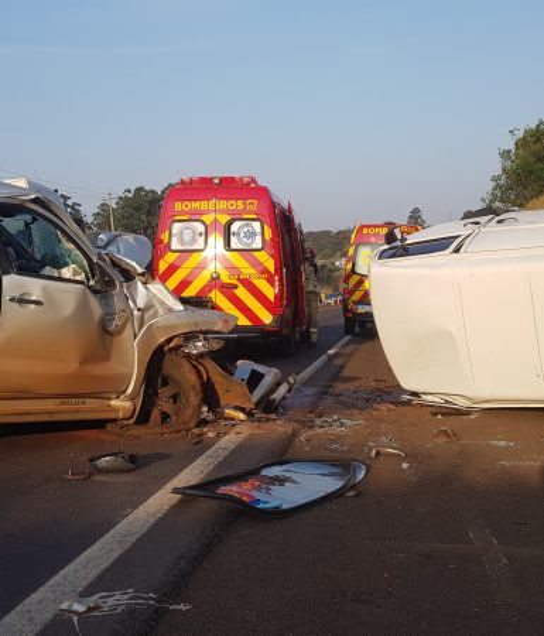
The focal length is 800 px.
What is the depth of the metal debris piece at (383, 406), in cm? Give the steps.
Endpoints: (374, 407), (396, 407)
Physical span ≈ 22.2 cm
Span in pixels = 396 − 374 = 22 px
Depth = focal length × physical span ÷ span in pixels = 800 × 22.2 ÷ 22 = 807.3 cm
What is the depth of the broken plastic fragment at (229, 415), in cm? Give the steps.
Endpoints: (215, 412), (247, 416)
Physical span ≈ 29.5 cm
Span in pixels = √((247 − 215)² + (416 − 412)²) = 32 px
Depth = focal length × physical span ÷ span in pixels = 800 × 29.5 ÷ 32 = 737.5 cm
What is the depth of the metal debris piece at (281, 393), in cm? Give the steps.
Endpoints: (295, 375), (268, 408)
Physical span ≈ 40.5 cm
Span in pixels = √((295 − 268)² + (408 − 375)²) = 43 px
Depth = focal length × physical span ÷ span in pixels = 800 × 40.5 ÷ 43 = 753.5 cm
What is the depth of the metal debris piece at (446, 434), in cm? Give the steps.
Endpoints: (432, 434), (456, 434)
Physical span ≈ 19.5 cm
Span in pixels = 456 − 432 = 24 px
Depth = focal length × physical span ÷ span in pixels = 800 × 19.5 ÷ 24 = 650.0 cm
